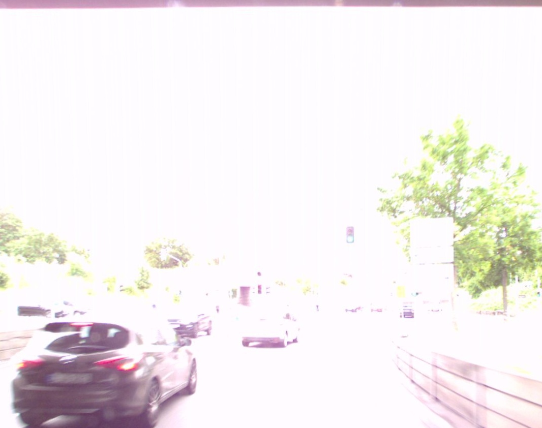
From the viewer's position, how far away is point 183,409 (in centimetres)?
746

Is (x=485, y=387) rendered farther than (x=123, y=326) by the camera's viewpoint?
No

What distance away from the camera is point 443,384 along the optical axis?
23.0 ft

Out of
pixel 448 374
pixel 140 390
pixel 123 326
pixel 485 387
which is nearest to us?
pixel 485 387

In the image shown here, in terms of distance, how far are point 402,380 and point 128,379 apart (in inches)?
239

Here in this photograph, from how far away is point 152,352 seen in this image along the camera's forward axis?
6.58 meters

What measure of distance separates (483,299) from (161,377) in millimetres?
59674

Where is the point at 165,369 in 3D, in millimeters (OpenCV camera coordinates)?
(-1560, 2269, 7059)

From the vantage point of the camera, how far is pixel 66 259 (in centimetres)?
8050

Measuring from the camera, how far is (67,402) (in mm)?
5510

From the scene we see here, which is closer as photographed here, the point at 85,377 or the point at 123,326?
the point at 85,377

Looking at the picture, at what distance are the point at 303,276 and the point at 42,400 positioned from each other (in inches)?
2870

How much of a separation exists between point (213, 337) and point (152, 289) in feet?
145

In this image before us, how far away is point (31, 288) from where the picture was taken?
60132 mm

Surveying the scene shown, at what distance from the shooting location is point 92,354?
5755mm

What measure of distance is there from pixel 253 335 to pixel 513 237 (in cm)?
2155

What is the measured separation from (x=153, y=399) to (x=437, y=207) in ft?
76.8

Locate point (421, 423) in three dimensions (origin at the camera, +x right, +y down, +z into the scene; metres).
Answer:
(2.09, 2.85, 6.35)

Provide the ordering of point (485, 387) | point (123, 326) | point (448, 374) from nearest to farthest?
point (485, 387)
point (123, 326)
point (448, 374)

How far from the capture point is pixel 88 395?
553 centimetres

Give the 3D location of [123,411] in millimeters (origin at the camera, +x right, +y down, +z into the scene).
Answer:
(-1758, 2315, 5622)

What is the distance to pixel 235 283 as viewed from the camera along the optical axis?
73.1 meters
